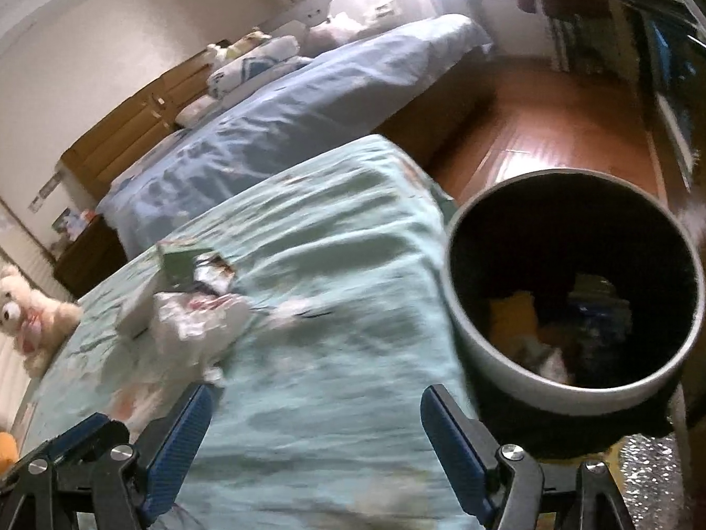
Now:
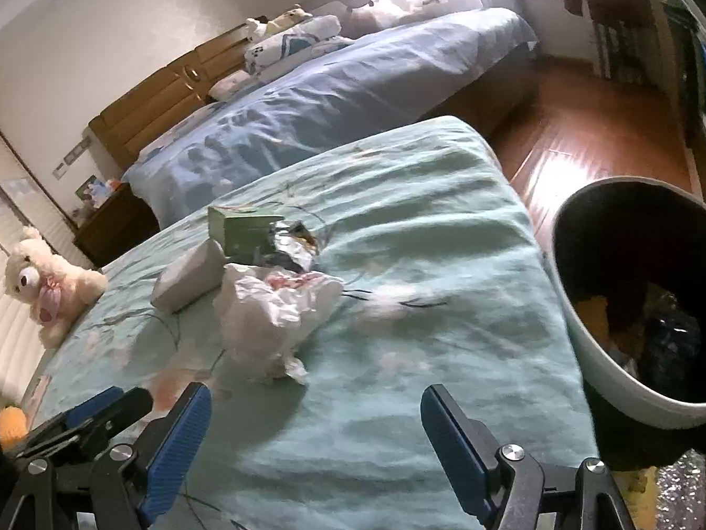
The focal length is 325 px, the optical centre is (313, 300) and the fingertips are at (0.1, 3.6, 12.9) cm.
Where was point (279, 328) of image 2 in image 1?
[184, 342]
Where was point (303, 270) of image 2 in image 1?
[219, 294]
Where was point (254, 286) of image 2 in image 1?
[172, 310]
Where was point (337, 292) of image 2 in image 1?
[245, 310]
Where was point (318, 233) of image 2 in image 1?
[245, 260]
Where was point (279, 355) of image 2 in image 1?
[195, 364]
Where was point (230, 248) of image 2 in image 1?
[170, 279]
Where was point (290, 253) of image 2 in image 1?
[208, 281]
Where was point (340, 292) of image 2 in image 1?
[250, 310]
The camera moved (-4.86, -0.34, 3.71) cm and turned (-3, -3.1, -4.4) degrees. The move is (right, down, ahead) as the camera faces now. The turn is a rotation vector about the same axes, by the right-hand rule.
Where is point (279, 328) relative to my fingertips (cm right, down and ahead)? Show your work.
Same point in image 1: (184, 342)
Lens distortion: too large to triangulate
Depth by eye ≈ 14.2 cm
Right of the camera = (x - centre x) · depth / focal length = (279 - 313) · 14.2 / 325 = -1.5 cm
Down from the camera = (y - centre y) · depth / focal length = (328 - 300) · 14.2 / 325 = 1.2 cm
Offset = (right, down, depth) - fingertips = (-1.5, 1.2, 14.2) - (0.1, 3.6, 12.9) = (-1.6, -2.4, 1.3) cm
If I closed now, would that point be between the fingertips? no
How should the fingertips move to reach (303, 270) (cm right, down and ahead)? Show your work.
Same point in image 1: (219, 294)
Lens distortion: small
Without the rotation = (219, 294) rotated by (3, 3.1, 4.4) degrees = (239, 271)
Disparity in x = 239 - 303 = -64 px
Pixels from centre = 239 - 313 = -74 px
Depth = (focal length · move right - pixels from centre · move ahead) / disparity = (325 · (-4.86) - (-74) · 3.71) / (-64) = (-1579.5 - (-274.54)) / (-64) = -1304.96 / (-64) = 20.4 cm
Right of the camera = (x - centre x) · depth / focal length = (303 - 313) · 20.4 / 325 = -0.6 cm
Down from the camera = (y - centre y) · depth / focal length = (270 - 300) · 20.4 / 325 = -1.9 cm
Offset = (right, down, depth) - fingertips = (-0.6, -1.9, 20.4) - (0.1, 3.6, 12.9) = (-0.7, -5.5, 7.5) cm
If I closed now, would that point be between the fingertips? no
